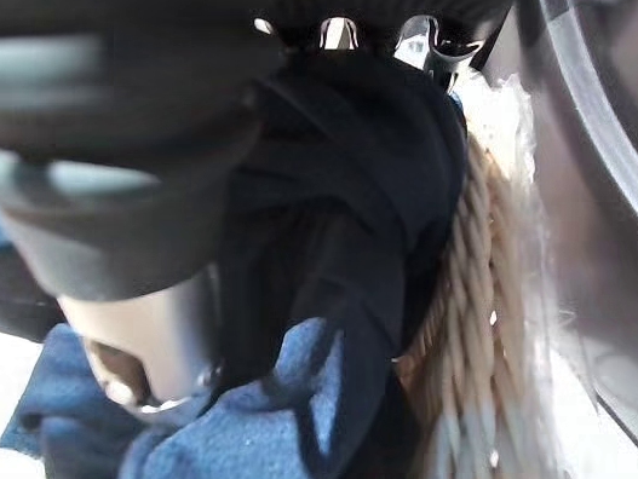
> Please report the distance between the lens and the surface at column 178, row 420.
approximately 0.081 m
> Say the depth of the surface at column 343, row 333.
approximately 0.079 m
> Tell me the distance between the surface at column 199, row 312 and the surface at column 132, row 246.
approximately 0.019 m
